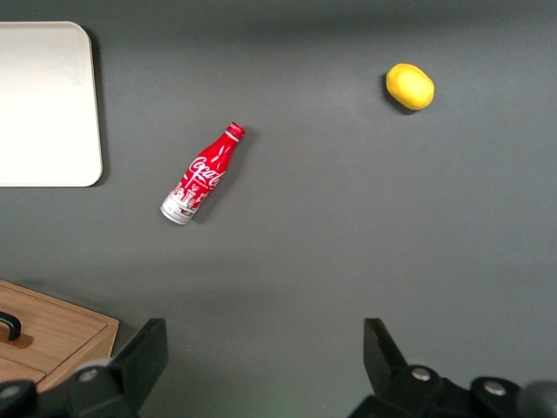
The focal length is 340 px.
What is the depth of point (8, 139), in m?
0.58
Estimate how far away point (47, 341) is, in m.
0.53
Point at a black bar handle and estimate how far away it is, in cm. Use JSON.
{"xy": [6, 318], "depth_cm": 50.5}
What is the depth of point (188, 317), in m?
0.63
